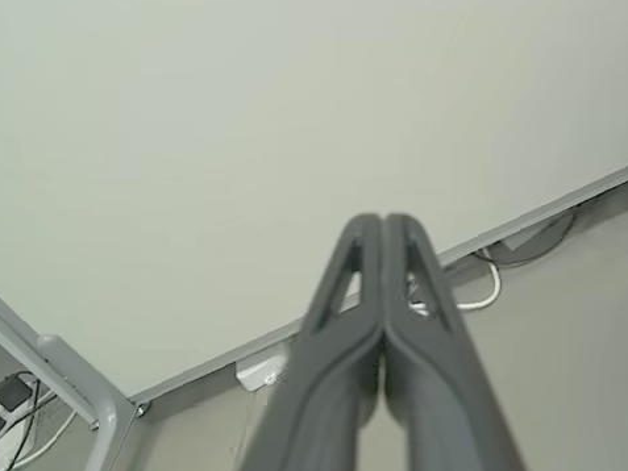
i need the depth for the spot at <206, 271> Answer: Roughly 945 millimetres
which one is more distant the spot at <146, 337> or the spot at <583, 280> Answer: The spot at <146, 337>
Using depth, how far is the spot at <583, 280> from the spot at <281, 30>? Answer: Roughly 491 millimetres
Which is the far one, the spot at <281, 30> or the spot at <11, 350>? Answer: The spot at <11, 350>
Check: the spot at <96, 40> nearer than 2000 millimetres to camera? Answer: Yes
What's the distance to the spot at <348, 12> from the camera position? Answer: Roughly 720 millimetres
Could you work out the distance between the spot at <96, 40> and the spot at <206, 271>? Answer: Roughly 345 millimetres
